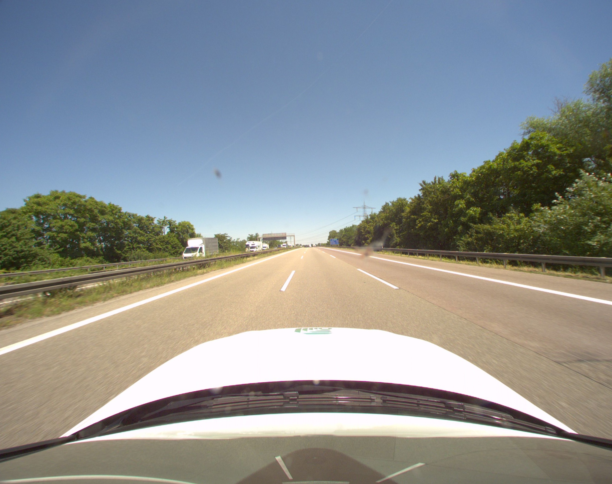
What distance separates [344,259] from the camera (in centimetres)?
2253

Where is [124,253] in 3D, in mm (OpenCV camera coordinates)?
(-30280, 2077, 37247)

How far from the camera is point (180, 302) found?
6.36 m

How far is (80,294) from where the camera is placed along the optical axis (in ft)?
24.9

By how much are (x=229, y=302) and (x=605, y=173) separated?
1919 centimetres

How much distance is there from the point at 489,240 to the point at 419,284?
13.6m

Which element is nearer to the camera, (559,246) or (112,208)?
(559,246)

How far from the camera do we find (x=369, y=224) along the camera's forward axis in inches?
2308

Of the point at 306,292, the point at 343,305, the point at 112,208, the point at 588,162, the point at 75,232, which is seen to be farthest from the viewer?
the point at 112,208

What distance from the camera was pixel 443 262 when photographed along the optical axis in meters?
15.5

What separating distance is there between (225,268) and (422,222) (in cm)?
2170

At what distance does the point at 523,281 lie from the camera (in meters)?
7.91

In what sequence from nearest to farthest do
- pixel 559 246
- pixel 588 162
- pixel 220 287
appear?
1. pixel 220 287
2. pixel 559 246
3. pixel 588 162

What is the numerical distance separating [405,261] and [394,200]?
2944cm

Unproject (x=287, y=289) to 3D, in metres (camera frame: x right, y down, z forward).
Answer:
(-0.79, 1.64, 7.86)

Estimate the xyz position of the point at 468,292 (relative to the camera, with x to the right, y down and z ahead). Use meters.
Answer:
(4.52, 1.46, 6.56)

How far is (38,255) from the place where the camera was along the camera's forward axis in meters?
27.1

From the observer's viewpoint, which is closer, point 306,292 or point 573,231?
point 306,292

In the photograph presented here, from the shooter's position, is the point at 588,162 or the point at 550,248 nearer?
the point at 550,248

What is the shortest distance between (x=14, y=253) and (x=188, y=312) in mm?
31311

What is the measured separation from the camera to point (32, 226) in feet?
89.1

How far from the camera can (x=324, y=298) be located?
6438mm

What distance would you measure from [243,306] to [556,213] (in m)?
15.5
